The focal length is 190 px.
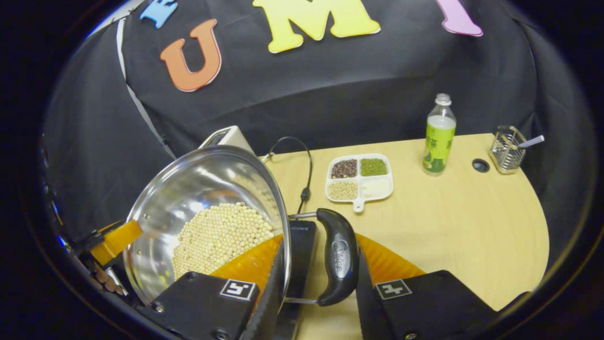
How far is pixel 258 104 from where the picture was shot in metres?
0.650

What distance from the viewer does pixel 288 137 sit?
0.710m

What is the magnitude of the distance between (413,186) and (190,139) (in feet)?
3.156

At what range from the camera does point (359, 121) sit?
2.071ft

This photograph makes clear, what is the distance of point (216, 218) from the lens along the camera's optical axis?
237 millimetres

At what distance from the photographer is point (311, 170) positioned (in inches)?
21.36

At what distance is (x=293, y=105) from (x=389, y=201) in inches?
18.93

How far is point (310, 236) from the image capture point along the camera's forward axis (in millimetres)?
323

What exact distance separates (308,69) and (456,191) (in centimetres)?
58.6

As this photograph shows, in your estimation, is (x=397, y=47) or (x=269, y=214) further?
(x=397, y=47)

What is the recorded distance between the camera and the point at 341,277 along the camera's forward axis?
0.293 ft

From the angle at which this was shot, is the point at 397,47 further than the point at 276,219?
Yes

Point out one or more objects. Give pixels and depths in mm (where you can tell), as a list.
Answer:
- cord [304, 194]
- pot [206, 212]: 251 mm

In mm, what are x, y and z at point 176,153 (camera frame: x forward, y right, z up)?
(912, -740, 100)

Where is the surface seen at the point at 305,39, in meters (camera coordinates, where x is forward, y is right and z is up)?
(0.459, 0.002, 0.474)

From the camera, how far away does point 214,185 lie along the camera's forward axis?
0.818ft

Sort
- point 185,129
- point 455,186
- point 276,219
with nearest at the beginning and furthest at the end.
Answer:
point 276,219, point 455,186, point 185,129

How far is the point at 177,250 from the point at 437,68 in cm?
86.0
